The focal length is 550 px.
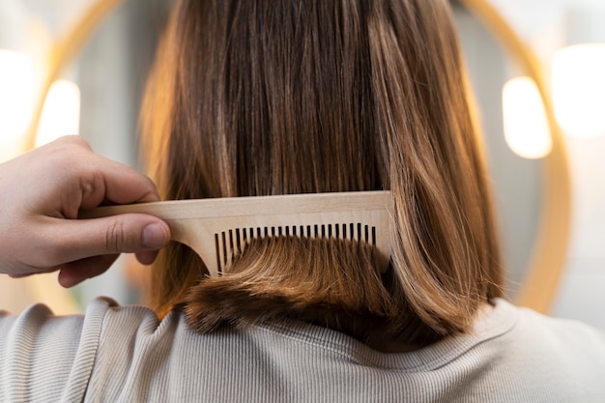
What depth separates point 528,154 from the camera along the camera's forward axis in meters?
0.76

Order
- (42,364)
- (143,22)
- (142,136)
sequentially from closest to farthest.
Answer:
(42,364) < (142,136) < (143,22)

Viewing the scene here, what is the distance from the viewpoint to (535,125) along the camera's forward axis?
0.77 meters

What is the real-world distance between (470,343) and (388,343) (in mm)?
58

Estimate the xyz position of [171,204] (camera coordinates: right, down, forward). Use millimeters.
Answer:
(-96, 2, 404)

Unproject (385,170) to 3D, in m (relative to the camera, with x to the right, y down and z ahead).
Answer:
(0.06, -0.02, 0.41)

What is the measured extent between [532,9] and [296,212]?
561 millimetres

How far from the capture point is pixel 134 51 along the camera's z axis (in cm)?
82

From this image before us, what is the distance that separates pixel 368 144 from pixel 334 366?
0.55ft

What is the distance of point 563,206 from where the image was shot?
746 mm

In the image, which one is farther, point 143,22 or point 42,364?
point 143,22

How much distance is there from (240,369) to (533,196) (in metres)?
0.54

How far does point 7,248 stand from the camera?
0.41m

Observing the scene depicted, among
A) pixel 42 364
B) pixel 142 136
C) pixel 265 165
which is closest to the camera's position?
pixel 42 364

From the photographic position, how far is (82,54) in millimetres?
813

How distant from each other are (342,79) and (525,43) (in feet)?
1.51

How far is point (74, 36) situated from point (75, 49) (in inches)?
0.8

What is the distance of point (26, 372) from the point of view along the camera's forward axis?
1.17 feet

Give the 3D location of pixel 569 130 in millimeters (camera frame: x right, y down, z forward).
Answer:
(369, -97, 760)

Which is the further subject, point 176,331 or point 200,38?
point 200,38

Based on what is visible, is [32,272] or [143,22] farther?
[143,22]

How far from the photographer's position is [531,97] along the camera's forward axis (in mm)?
766

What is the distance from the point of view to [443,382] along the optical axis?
0.37 meters
